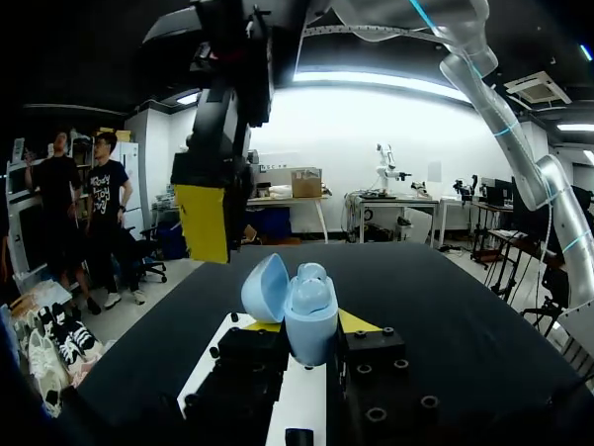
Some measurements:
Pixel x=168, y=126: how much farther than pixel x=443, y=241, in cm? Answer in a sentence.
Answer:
The depth of pixel x=168, y=126 exceeds that of pixel x=443, y=241 by 49 cm.
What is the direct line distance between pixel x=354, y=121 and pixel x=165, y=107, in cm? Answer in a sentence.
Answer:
The 3D distance between pixel x=354, y=121 and pixel x=165, y=107 comes to 345 cm.
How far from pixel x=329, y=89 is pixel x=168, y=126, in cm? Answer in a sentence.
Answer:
A string stretched from pixel x=168, y=126 to pixel x=329, y=89 would measure 304 cm.
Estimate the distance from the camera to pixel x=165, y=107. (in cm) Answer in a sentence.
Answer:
Along the camera's viewing axis, pixel x=165, y=107 is 294 cm out.
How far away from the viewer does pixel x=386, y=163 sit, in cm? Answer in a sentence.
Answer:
The z-distance from the camera to pixel x=386, y=163 is 253 cm.
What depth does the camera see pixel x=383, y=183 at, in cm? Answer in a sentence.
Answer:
The distance between the lens and pixel x=383, y=183 is 253 cm.
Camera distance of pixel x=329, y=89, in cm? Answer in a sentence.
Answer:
The image puts pixel x=329, y=89 at a depth of 276 cm.
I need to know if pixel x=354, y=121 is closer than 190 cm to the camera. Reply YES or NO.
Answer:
NO
